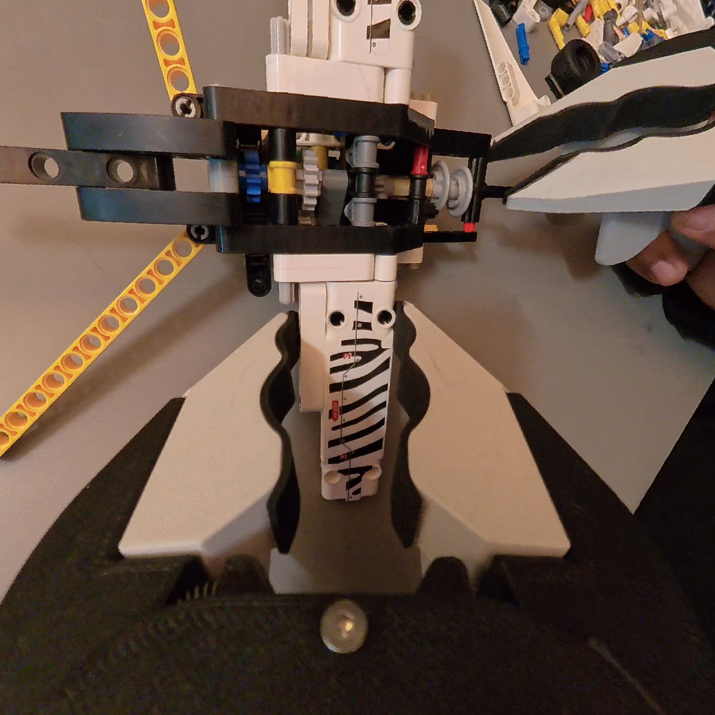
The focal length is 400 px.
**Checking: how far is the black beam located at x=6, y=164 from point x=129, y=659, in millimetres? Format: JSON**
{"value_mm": 110}

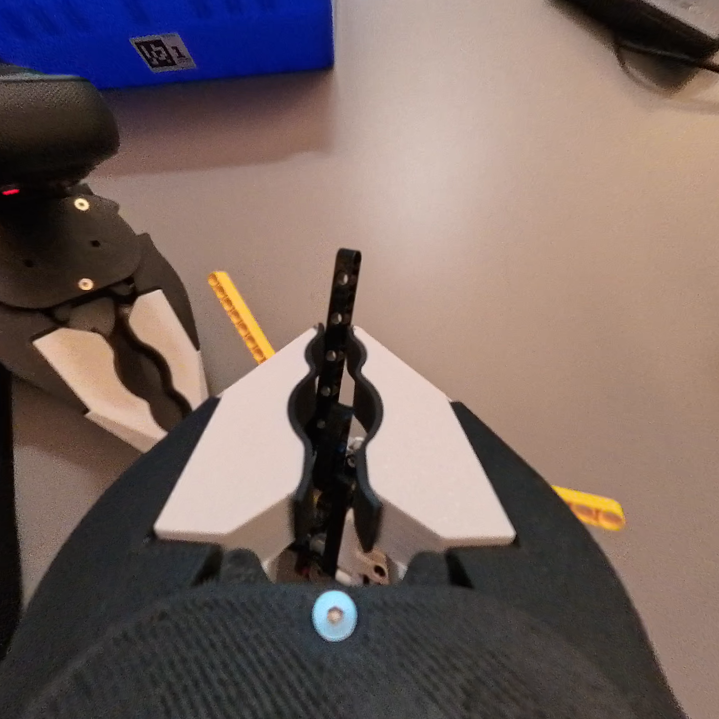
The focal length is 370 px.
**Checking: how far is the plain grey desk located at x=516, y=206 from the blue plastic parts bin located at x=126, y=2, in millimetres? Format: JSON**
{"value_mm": 305}

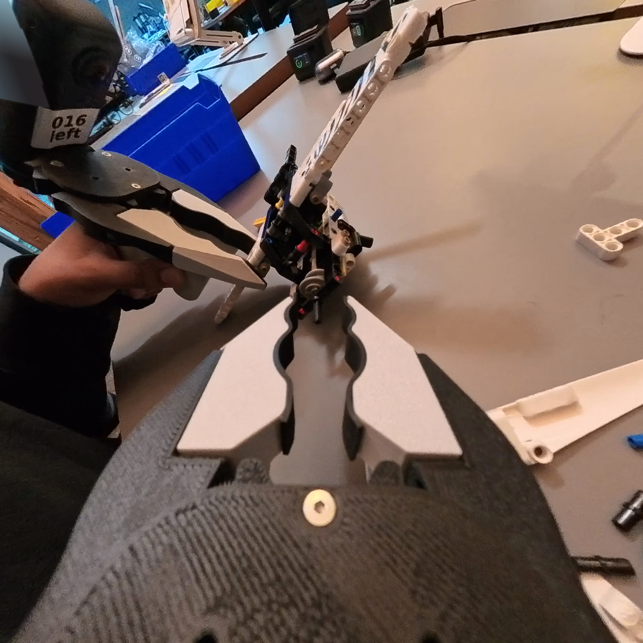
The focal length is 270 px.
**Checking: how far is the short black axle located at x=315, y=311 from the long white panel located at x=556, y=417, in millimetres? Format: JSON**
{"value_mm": 129}

